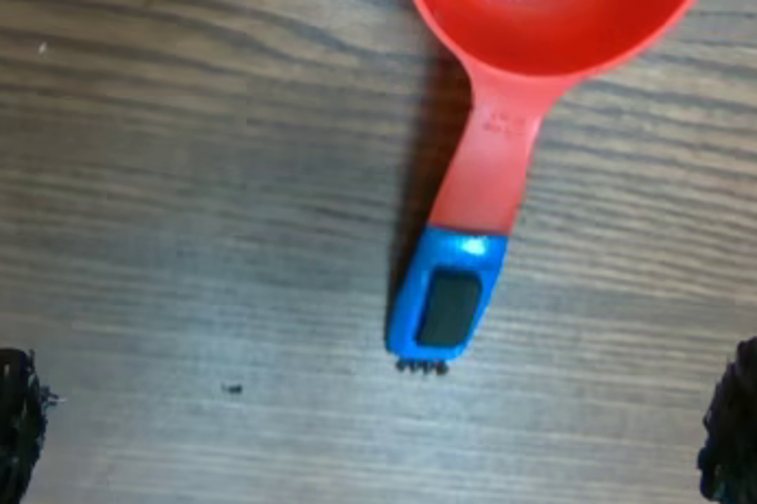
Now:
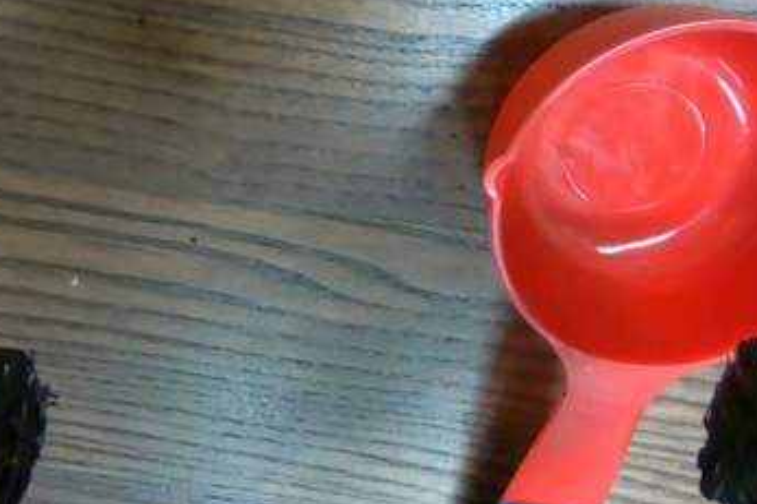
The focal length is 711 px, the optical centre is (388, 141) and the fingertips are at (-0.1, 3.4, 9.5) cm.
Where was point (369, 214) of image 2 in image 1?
out of view
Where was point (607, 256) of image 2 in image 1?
[514, 3]
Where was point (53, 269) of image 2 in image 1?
[22, 37]
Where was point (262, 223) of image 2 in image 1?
out of view
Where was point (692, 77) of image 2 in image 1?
out of view
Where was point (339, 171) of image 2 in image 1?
out of view
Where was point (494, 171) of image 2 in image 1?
out of view
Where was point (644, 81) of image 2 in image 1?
out of view
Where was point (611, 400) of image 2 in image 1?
[516, 111]
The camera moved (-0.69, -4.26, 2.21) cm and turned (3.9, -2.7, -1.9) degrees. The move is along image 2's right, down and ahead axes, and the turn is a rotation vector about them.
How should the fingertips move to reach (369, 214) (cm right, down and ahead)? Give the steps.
In image 1: out of view, so can't triangulate
Depth ≈ 14.7 cm
Right of the camera = (x - centre x) * depth / focal length = (369 - 388) * 14.7 / 711 = -0.4 cm
Down from the camera = (y - centre y) * depth / focal length = (214 - 141) * 14.7 / 711 = 1.5 cm
Offset = (right, down, depth) - fingertips = (-0.4, 1.5, 14.7) - (-0.1, 3.4, 9.5) = (-0.3, -1.9, 5.2) cm
Between the fingers? no
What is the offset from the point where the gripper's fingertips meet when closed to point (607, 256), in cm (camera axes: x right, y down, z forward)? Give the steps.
In image 1: (514, 3)
Lens distortion: small
Corrected for the turn = (514, 3) rotated by (-3.9, 2.7, 1.9) degrees = (551, 56)
Shift in y = 56 - 256 = -200 px
Pixels from centre = 56 - 141 = -85 px
Depth = (focal length * move down - pixels from centre * move ahead) / shift = (711 * (-4.26) - (-85) * 2.21) / (-200) = (-3028.86 - (-187.85)) / (-200) = -2841.01 / (-200) = 14.2 cm
Right of the camera = (x - centre x) * depth / focal length = (607 - 388) * 14.2 / 711 = 4.4 cm
Down from the camera = (y - centre y) * depth / focal length = (256 - 141) * 14.2 / 711 = 2.3 cm
Offset = (right, down, depth) - fingertips = (4.4, 2.3, 14.2) - (-0.1, 3.4, 9.5) = (4.5, -1.1, 4.7) cm
Between the fingers? no
